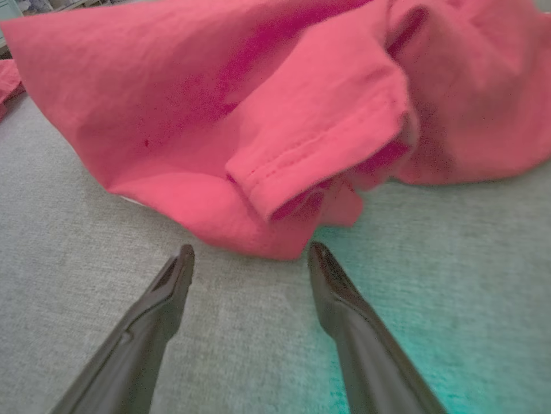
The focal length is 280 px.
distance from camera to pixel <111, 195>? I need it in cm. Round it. Pixel <111, 195> sits about 15 cm away.
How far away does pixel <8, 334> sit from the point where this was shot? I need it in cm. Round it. It's roughly 11 cm from the lens.
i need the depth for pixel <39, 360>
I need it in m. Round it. Roughly 0.10 m.
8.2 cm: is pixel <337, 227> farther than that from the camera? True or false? true
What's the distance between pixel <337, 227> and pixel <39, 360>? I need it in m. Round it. I'd say 0.13 m.
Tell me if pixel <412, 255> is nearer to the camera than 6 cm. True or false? false
